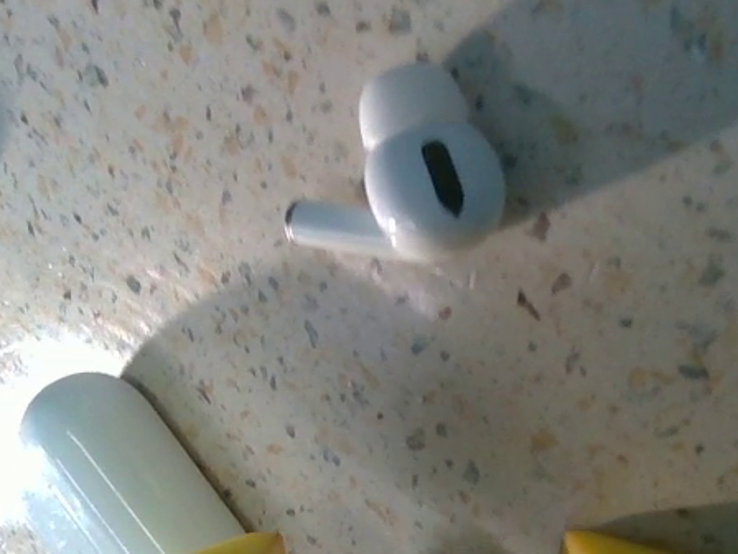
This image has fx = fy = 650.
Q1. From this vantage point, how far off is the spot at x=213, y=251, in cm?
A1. 11.0 cm

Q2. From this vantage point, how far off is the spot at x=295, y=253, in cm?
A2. 10.0 cm

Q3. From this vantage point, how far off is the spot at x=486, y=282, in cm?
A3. 8.3 cm

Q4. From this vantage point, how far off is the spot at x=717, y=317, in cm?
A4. 6.8 cm

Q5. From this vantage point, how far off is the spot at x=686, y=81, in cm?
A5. 6.4 cm

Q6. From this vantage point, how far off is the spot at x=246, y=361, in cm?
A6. 11.3 cm

